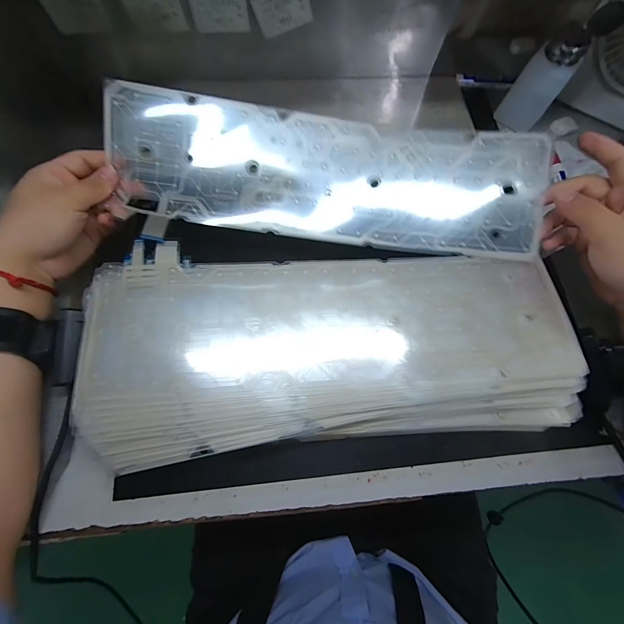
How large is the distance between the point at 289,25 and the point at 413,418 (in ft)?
1.467

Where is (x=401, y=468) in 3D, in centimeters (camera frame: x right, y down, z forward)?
(8.3, 14.6, 29.2)

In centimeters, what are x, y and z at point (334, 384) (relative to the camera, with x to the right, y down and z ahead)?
(1.9, 6.3, 26.8)

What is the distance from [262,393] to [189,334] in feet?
0.277

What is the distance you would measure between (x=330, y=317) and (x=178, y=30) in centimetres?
37.3

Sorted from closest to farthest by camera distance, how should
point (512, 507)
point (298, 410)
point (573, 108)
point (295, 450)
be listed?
point (298, 410), point (295, 450), point (573, 108), point (512, 507)

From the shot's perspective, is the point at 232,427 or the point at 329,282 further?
the point at 329,282

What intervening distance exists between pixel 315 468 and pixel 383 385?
0.102m

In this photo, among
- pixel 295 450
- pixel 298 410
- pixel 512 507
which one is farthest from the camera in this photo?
pixel 512 507

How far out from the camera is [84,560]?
16.37 inches

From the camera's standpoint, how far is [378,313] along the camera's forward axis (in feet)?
0.951

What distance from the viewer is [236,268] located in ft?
0.990

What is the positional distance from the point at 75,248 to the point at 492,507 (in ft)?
2.351

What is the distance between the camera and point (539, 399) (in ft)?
0.938

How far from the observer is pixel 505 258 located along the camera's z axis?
1.005 feet

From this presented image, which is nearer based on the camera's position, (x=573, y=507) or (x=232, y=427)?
(x=232, y=427)

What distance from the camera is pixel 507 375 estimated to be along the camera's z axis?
0.902 ft

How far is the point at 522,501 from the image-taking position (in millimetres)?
524

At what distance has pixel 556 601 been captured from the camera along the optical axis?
0.473 meters

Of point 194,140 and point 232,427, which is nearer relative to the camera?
point 232,427

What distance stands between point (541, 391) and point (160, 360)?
1.116 feet

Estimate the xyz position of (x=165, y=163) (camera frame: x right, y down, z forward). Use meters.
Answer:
(-0.149, -0.151, 0.316)

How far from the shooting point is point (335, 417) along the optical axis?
26.6cm
